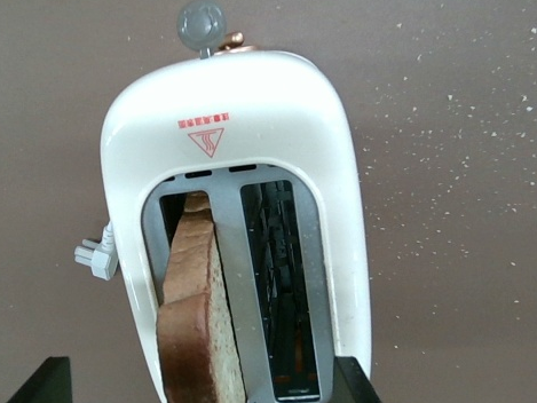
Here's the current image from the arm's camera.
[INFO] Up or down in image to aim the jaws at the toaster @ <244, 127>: up
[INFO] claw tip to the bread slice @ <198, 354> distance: 0.5 cm
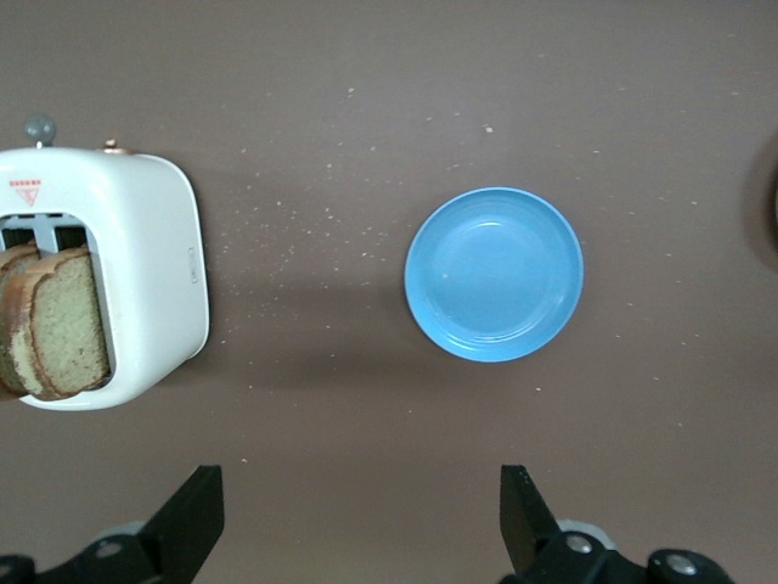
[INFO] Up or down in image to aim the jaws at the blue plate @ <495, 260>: up
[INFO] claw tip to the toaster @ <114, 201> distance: 33.0 cm
